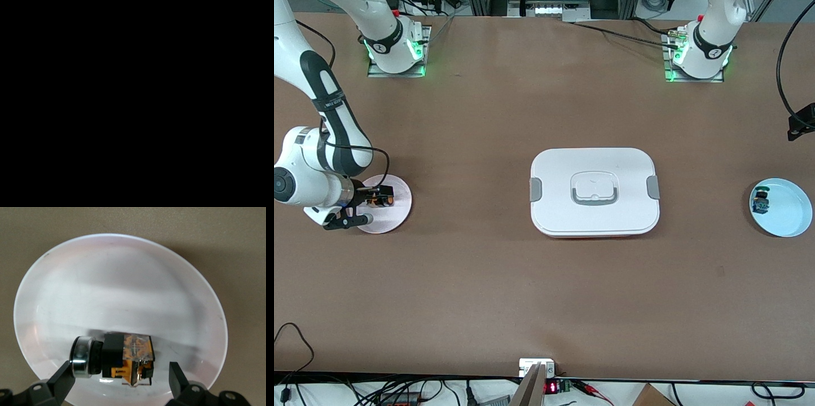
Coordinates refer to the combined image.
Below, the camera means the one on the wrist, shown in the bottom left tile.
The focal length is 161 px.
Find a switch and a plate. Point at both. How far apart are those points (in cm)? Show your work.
Switch: at (120, 358), depth ≈ 12.3 cm
Plate: at (116, 281), depth ≈ 13.5 cm
Gap in the image plane ≈ 6.1 cm
Depth gap = 13.5 - 12.3 = 1.2 cm
Distance = sqrt(gap in the image plane^2 + depth gap^2) = sqrt(6.1^2 + 1.2^2) = 6.2 cm
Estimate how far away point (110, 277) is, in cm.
13.4
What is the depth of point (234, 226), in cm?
11.2
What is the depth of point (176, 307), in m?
0.14
